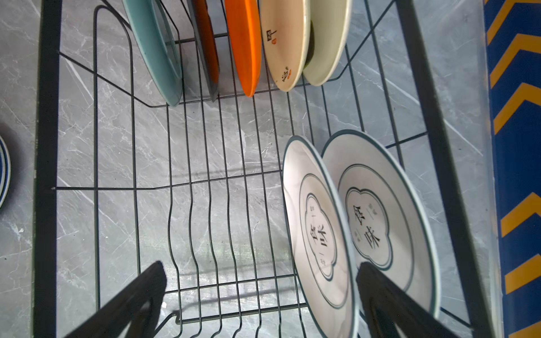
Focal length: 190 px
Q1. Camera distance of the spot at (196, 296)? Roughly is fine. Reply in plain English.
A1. It's roughly 28 centimeters from the lens.

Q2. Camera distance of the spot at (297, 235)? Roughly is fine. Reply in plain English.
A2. It's roughly 25 centimeters from the lens.

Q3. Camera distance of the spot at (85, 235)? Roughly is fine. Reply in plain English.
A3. It's roughly 29 centimeters from the lens.

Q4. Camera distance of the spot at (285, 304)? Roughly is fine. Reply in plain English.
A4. It's roughly 27 centimeters from the lens.

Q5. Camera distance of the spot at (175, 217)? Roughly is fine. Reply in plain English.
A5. It's roughly 29 centimeters from the lens.

